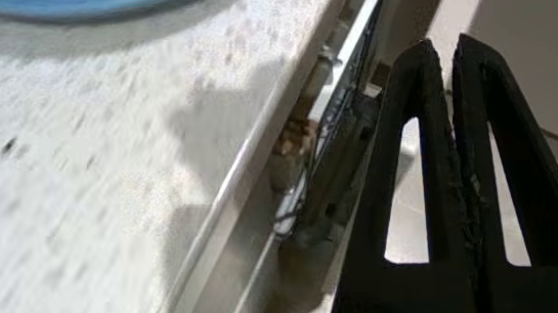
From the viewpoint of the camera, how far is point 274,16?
25.5 cm

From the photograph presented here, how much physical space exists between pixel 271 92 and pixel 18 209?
0.091 metres

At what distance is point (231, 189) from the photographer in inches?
9.23

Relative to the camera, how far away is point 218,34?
253 mm

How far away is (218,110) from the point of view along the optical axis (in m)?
0.243

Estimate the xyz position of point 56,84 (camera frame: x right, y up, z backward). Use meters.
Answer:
(-0.077, 0.026, -0.247)

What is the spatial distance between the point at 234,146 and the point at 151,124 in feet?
0.099

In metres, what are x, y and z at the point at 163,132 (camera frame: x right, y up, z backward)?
(-0.039, 0.009, -0.240)

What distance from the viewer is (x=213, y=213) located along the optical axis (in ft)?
0.759

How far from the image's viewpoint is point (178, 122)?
242mm

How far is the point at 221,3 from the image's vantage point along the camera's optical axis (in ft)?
0.842

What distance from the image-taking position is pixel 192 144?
239 mm

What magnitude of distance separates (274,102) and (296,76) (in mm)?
15

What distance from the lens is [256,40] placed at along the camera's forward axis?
252 mm

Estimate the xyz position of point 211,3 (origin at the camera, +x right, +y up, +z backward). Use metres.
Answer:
(-0.025, 0.059, -0.257)

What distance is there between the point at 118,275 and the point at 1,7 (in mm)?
98
